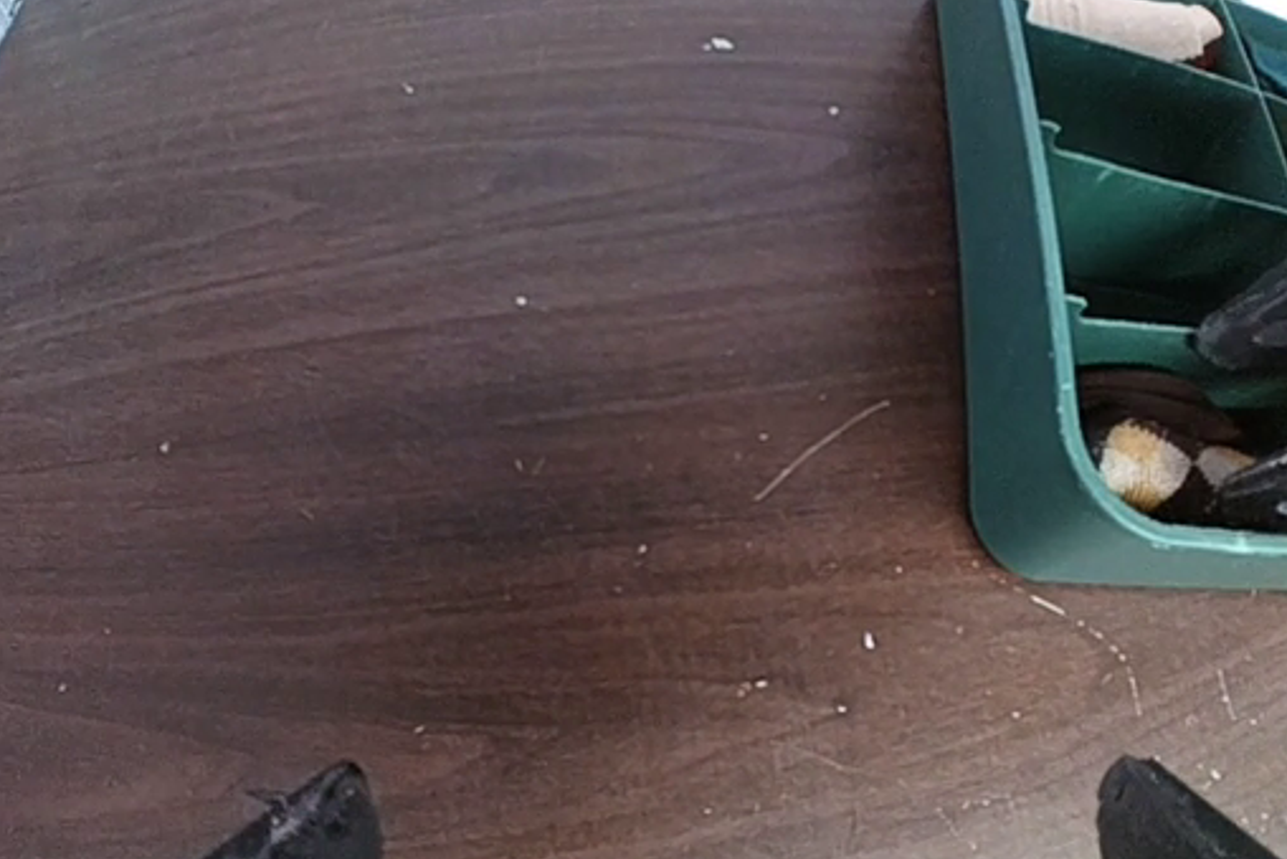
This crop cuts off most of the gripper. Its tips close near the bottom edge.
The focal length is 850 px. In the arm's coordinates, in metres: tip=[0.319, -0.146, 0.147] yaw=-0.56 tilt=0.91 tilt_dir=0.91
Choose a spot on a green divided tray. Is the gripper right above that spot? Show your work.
Green divided tray: pixel (1128, 193)
Spot straight below the gripper: (680, 797)
Error right in the image ≈ 0.136 m
Error up in the image ≈ 0.173 m
Image right, in the arm's axes = (cos(yaw), sin(yaw)) = (cos(-0.56), sin(-0.56)) = (0.847, -0.531)
Image up, in the arm's axes = (-sin(yaw), cos(yaw)) = (0.531, 0.847)
Move = error right × image right + error up × image up = 0.136 × (0.847, -0.531) + 0.173 × (0.531, 0.847) = (0.207, 0.074) m
Goal = tip + move = (0.319, -0.146) + (0.207, 0.074) = (0.526, -0.072) m
Length of the move = √(0.207² + 0.074²) = 0.220 m
Lined up (within 0.02 m)? 0.220 ≥ 0.02, so no
